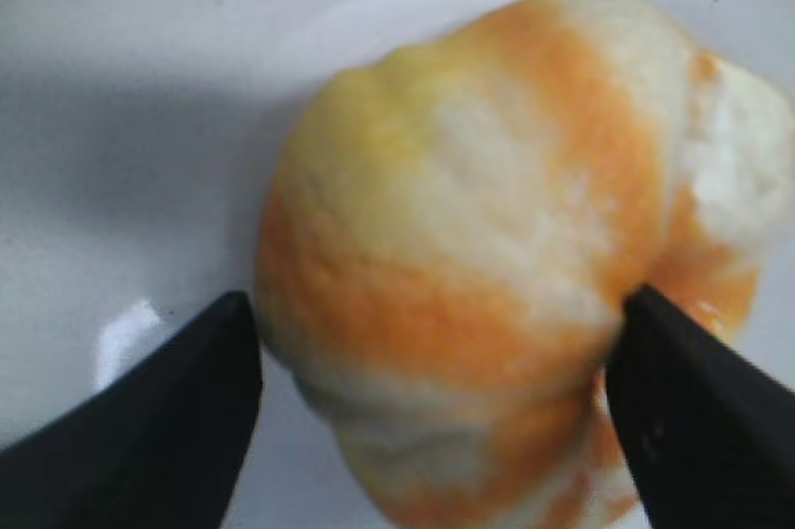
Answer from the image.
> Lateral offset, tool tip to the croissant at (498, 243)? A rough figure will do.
right 8 millimeters
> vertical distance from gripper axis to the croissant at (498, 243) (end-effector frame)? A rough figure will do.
up 28 millimeters
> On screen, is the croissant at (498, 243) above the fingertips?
yes
